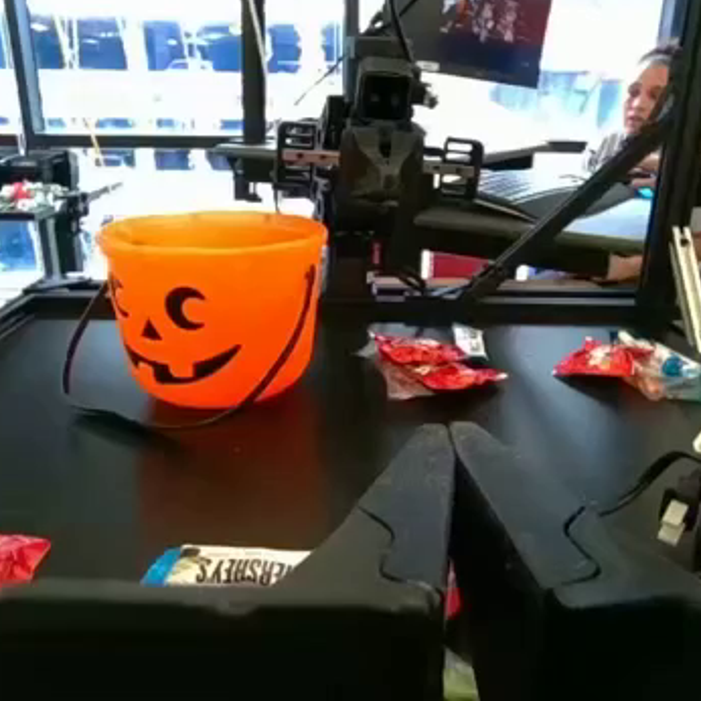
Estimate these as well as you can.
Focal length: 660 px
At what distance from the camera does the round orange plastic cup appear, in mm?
449 millimeters

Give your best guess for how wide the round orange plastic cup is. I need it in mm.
148 millimeters

